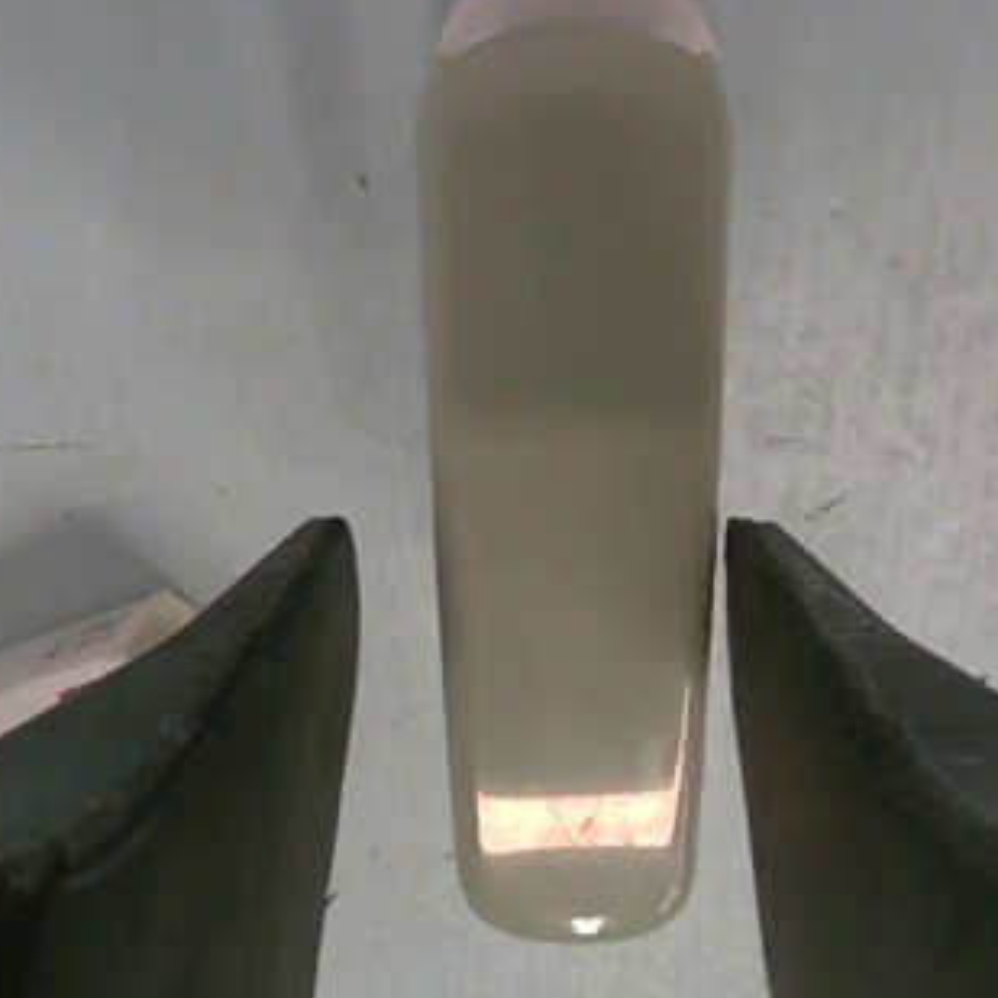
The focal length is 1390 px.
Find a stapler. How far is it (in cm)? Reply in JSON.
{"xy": [570, 473], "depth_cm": 13.0}
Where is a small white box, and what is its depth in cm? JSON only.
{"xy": [1, 676], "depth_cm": 19.0}
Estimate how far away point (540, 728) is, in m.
0.143
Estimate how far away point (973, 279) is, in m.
0.166
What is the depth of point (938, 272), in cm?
16.6
